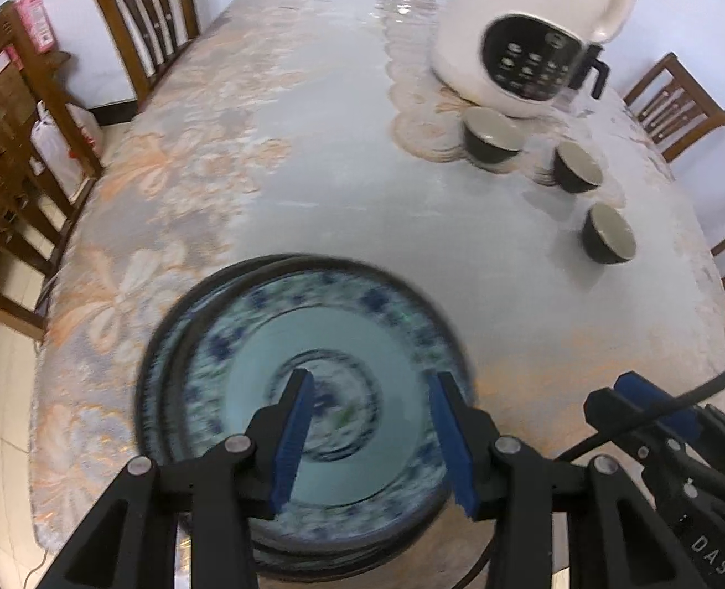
Distance (the floral-clothed desk @ 329,180, the round blue-and-white patterned porcelain plate @ 252,357) (mm) = 141
Distance (the point at 369,280, the point at 393,52) (mm) = 340
Distance (the point at 293,233, the point at 145,436) (mm) = 152
Distance (the point at 491,120, the point at 576,149) (mm) = 106
the point at 145,436 vs the floral-clothed desk @ 329,180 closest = point at 145,436
